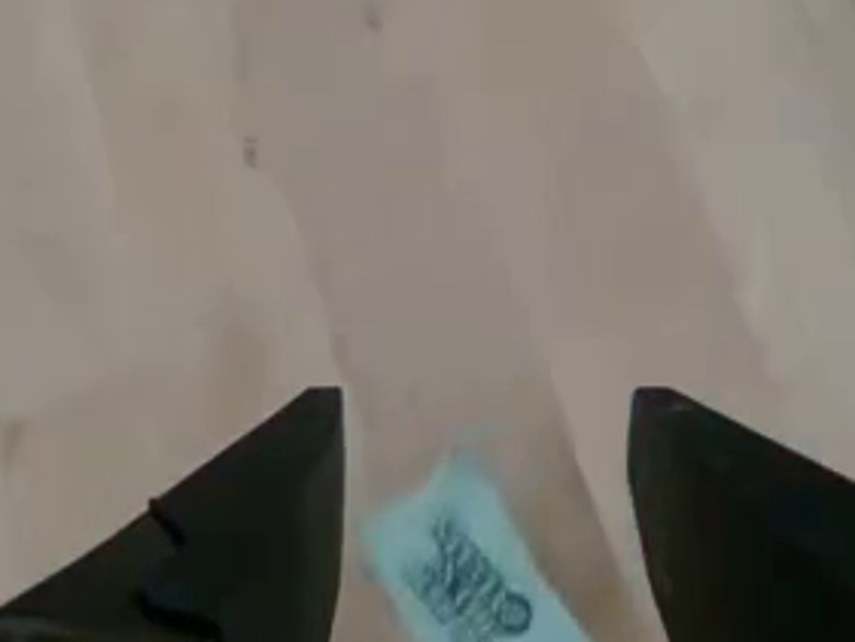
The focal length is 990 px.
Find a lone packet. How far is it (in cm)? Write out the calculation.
Pixel: (479, 607)
Edges: (414, 640), (533, 567)
Size in the image = sqrt((533 - 414)^2 + (640 - 567)^2) = 140 px
Real size: about 3.1 cm
Depth = focal length * real size / size in the image = 990 * 3.1 / 140 = 21.9 cm
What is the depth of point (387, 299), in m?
0.243
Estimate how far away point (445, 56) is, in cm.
26.0
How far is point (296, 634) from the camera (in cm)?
7.8
